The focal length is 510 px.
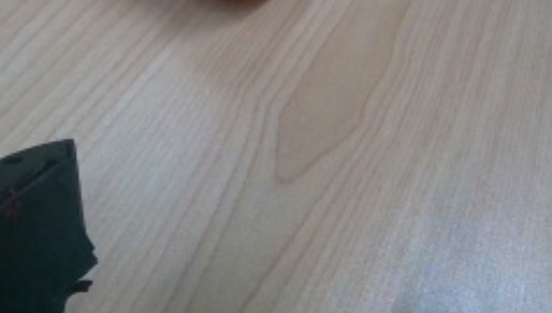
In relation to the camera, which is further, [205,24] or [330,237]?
[205,24]

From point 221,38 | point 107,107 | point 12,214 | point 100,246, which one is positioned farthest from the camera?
point 221,38

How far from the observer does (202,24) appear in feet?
0.561

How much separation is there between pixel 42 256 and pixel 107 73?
8.9 cm

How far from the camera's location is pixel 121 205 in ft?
0.421

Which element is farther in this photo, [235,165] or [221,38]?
[221,38]

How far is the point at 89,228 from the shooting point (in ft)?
0.406

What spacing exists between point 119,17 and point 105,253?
0.284 feet

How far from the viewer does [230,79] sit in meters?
0.157

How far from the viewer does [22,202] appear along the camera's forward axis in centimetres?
7.1

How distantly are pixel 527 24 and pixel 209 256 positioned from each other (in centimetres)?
14.8

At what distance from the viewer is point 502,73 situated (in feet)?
0.559

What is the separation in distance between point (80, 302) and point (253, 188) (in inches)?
1.97

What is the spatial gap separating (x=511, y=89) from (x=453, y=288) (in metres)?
0.078

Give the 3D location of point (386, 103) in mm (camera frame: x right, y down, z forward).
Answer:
(34, -17, 157)

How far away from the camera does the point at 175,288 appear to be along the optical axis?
0.385ft

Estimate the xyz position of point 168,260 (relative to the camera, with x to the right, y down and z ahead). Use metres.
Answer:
(-0.026, 0.025, 0.121)

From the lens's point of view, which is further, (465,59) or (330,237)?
(465,59)

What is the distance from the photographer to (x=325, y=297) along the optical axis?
0.119m

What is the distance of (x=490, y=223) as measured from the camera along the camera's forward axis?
0.135m

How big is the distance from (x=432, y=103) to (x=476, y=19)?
0.166 feet

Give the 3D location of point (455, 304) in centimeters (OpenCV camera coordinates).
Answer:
(4.3, 3.6, 12.1)

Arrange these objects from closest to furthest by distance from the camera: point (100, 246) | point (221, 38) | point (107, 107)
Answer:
point (100, 246) < point (107, 107) < point (221, 38)
